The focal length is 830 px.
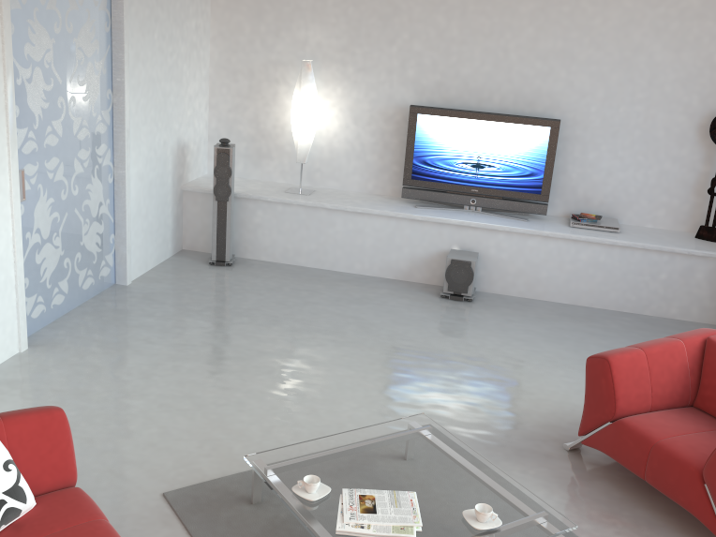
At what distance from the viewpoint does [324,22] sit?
25.7 feet

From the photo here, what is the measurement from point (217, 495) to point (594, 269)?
14.3ft

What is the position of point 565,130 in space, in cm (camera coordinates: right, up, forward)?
(190, 126, 764)

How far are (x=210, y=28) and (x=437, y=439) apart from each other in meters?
5.28

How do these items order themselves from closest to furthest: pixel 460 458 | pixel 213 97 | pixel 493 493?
1. pixel 493 493
2. pixel 460 458
3. pixel 213 97

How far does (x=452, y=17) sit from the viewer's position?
24.9 ft

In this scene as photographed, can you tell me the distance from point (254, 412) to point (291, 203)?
3036 mm

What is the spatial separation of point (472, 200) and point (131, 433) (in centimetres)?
415

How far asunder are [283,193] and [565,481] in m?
4.24

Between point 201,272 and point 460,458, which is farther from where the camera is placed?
point 201,272

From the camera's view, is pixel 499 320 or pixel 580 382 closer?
pixel 580 382

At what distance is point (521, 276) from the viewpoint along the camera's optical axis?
24.6 feet

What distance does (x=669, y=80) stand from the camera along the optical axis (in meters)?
7.33

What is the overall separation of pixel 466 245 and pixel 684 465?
364 cm

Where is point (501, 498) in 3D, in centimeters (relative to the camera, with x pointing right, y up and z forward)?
(67, -107, 388)

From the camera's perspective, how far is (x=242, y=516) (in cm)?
405

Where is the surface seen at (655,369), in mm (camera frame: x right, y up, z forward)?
(1671, -569, 4691)

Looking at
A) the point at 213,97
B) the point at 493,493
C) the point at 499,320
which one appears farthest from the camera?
the point at 213,97

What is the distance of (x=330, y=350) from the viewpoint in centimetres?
610

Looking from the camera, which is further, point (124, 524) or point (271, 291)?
point (271, 291)

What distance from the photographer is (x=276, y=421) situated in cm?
501

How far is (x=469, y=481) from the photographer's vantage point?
3996mm

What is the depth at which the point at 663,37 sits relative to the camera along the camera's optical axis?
7.25 meters
